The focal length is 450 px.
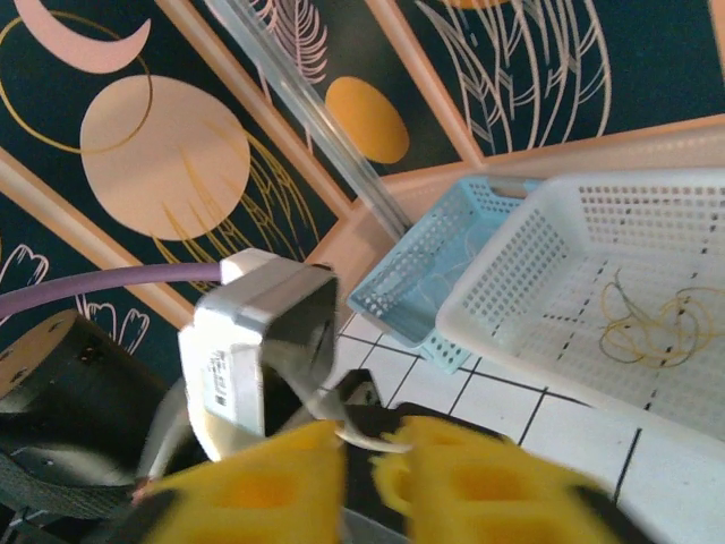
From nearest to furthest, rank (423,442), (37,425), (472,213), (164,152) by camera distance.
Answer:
(423,442)
(37,425)
(164,152)
(472,213)

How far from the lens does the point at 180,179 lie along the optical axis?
0.71 metres

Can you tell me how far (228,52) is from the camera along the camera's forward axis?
741 mm

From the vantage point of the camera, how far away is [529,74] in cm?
54.2

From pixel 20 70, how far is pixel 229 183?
1.002 feet

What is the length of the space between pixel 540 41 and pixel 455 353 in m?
0.38

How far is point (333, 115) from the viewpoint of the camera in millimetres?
824

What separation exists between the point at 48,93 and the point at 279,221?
38.0cm

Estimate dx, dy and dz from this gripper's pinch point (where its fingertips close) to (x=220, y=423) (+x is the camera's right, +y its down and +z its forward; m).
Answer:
(-0.043, 0.008, 0.036)

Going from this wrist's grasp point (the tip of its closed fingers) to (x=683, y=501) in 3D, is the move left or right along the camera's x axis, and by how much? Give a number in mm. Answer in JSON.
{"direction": "right", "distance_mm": 255}

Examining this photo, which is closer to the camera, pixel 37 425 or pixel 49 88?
pixel 37 425

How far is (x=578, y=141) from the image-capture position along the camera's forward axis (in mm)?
574

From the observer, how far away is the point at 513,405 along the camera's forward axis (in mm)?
503

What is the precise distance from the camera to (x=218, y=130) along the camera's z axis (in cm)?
74.2

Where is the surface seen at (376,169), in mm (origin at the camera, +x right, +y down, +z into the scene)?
(29, -212, 884)

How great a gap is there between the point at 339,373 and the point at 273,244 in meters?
0.26

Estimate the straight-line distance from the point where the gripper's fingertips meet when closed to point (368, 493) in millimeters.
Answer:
43

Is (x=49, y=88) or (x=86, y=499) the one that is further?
(x=49, y=88)

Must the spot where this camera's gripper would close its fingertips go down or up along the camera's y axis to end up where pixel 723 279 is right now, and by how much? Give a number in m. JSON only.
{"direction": "up", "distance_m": 0.032}

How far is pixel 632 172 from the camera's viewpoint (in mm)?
485

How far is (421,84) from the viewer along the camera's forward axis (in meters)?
0.65

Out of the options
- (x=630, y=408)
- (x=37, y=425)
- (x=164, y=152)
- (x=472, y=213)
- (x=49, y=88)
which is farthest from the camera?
(x=472, y=213)

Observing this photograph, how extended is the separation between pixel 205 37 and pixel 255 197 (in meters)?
0.27

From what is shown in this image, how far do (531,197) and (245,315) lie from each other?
52.3cm

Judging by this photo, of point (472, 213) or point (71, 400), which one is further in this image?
point (472, 213)

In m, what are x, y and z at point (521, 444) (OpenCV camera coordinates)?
(0.167, 0.176, 0.466)

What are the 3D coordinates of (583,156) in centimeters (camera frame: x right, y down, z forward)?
(29.2, -15.8, 58.5)
